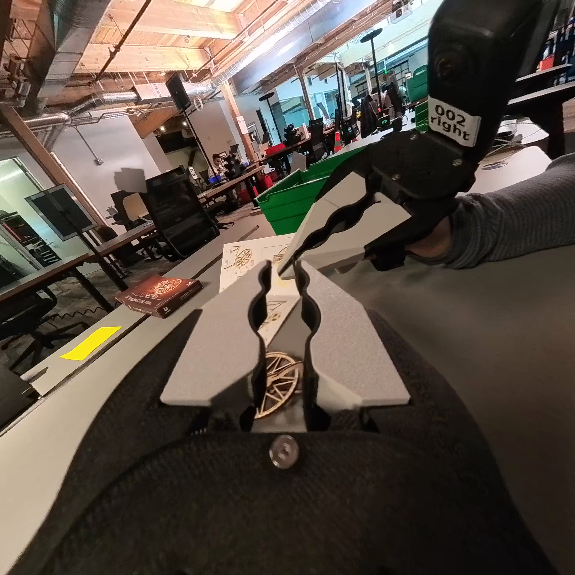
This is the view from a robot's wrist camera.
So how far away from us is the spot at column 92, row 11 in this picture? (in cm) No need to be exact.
245 cm.
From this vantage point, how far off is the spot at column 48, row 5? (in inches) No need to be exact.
94 in.
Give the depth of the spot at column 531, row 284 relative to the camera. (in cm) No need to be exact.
20 cm.
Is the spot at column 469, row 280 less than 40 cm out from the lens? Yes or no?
Yes.
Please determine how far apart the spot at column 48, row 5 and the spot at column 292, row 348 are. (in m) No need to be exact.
4.30 m.
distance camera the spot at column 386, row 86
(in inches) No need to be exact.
142 in.
